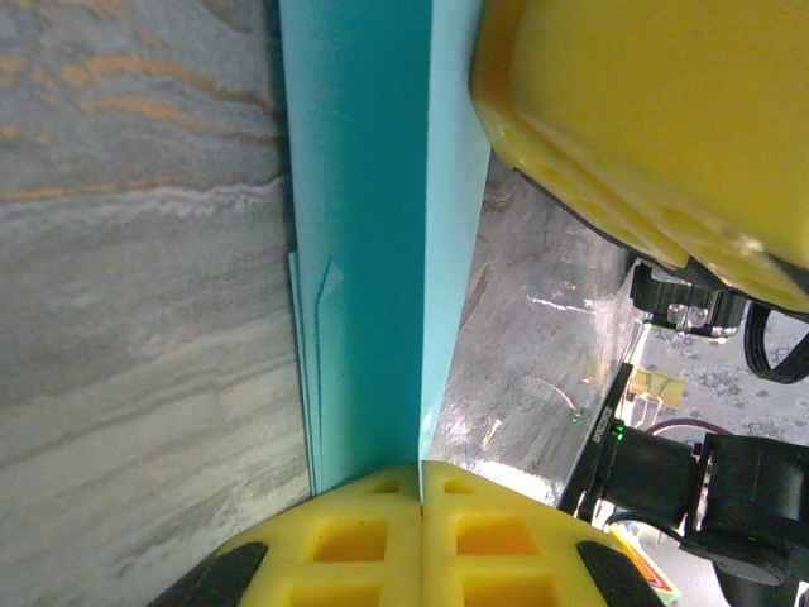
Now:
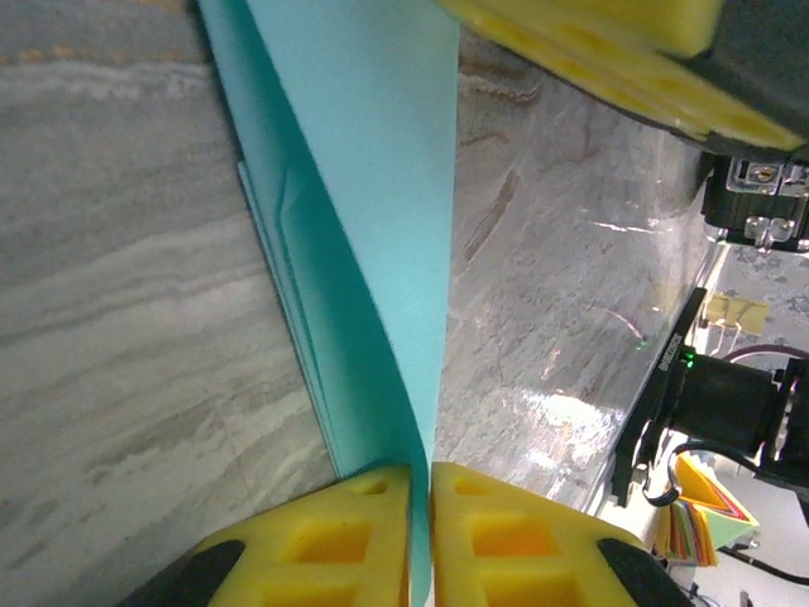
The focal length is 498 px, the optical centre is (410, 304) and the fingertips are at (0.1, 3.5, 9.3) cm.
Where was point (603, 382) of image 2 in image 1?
[547, 455]
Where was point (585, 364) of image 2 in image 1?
[534, 439]
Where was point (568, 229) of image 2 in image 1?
[526, 315]
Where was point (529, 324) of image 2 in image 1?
[490, 403]
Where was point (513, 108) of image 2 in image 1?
[492, 212]
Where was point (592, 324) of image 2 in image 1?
[541, 400]
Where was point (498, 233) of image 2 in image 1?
[473, 321]
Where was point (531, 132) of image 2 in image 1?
[504, 232]
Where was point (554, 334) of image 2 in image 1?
[510, 411]
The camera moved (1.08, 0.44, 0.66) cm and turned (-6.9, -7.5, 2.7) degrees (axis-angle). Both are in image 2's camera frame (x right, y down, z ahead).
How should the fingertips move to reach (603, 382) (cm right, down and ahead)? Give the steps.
Match in image 1: (547, 455)
Lens distortion: small
Without the rotation = (547, 455) rotated by (6.9, 7.5, -2.7) degrees = (621, 389)
Disparity in x = 621 - 603 = 18 px
Pixels from centre = 621 - 410 = 211 px
Depth = (focal length * move right - pixels from centre * move ahead) / disparity = (498 * 1.08 - 211 * 0.66) / 18 = (537.84 - 139.26) / 18 = 398.58 / 18 = 22.1 cm
Right of the camera = (x - centre x) * depth / focal length = (603 - 410) * 22.1 / 498 = 8.6 cm
Down from the camera = (y - centre y) * depth / focal length = (382 - 304) * 22.1 / 498 = 3.5 cm
From the fingertips = (right, down, depth) - fingertips = (8.6, 3.5, 22.1) - (0.1, 3.5, 9.3) = (8.5, 0.0, 12.8) cm
Between the fingers? no
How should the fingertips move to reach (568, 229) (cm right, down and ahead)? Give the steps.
Match in image 1: (526, 315)
Lens distortion: small
Without the rotation = (526, 315) rotated by (6.9, 7.5, -2.7) degrees = (597, 247)
Disparity in x = 597 - 568 = 29 px
Pixels from centre = 597 - 410 = 187 px
Depth = (focal length * move right - pixels from centre * move ahead) / disparity = (498 * 1.08 - 187 * 0.66) / 29 = (537.84 - 123.42) / 29 = 414.42 / 29 = 14.3 cm
Right of the camera = (x - centre x) * depth / focal length = (568 - 410) * 14.3 / 498 = 4.5 cm
Down from the camera = (y - centre y) * depth / focal length = (229 - 304) * 14.3 / 498 = -2.2 cm
From the fingertips = (right, down, depth) - fingertips = (4.5, -2.2, 14.3) - (0.1, 3.5, 9.3) = (4.4, -5.7, 5.0) cm
Between the fingers? no
